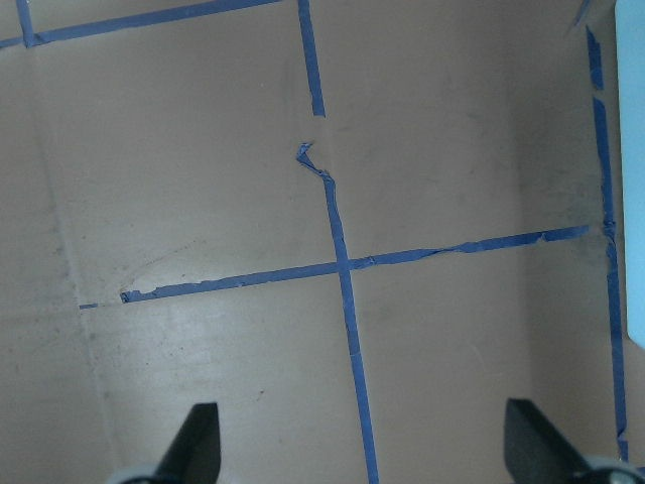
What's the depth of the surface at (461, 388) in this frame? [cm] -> About 43.8cm.
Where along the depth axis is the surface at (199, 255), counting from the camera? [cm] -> 42.8cm or so.
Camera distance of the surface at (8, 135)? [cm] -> 41.7cm or so.
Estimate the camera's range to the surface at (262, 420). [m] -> Roughly 0.449m.
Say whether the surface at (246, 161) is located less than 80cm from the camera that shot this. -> Yes
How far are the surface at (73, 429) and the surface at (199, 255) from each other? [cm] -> About 21.9cm, straight-line.
